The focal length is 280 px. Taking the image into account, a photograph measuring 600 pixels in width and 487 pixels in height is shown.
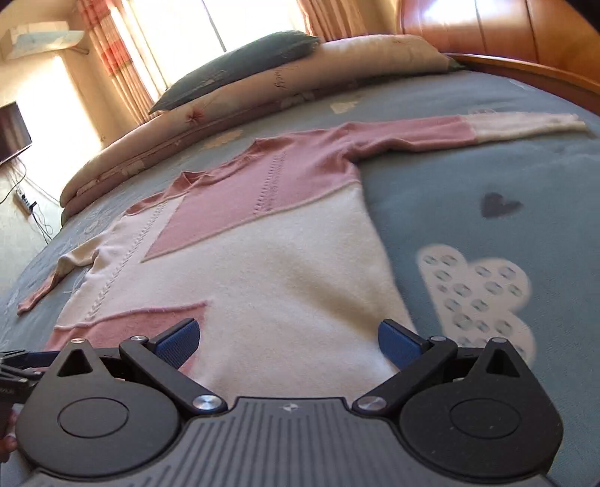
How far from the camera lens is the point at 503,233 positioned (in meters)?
0.162

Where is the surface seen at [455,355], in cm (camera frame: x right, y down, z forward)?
(5.2, 3.1, 7.4)

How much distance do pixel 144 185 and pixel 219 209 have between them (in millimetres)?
521

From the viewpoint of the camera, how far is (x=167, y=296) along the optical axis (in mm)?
241

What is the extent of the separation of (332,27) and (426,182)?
91.10 inches

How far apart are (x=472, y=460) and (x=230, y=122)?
1.029 m

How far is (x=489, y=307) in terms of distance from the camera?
13.2cm

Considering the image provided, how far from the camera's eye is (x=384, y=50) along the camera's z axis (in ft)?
2.289

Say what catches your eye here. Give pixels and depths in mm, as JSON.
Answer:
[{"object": "dark blue-grey pillow", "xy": [240, 63], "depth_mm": 811}]

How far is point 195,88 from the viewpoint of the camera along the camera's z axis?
0.875 metres

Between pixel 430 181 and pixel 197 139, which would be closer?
pixel 430 181

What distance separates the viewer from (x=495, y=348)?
2.78 inches

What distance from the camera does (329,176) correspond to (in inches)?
11.64

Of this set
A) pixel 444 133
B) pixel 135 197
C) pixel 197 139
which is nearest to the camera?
pixel 444 133

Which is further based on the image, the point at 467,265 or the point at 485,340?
the point at 467,265

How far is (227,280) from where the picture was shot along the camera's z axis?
0.749 ft

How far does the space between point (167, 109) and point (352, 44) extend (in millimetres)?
750

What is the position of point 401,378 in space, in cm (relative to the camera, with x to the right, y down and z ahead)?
(2.9, 3.2, 6.6)
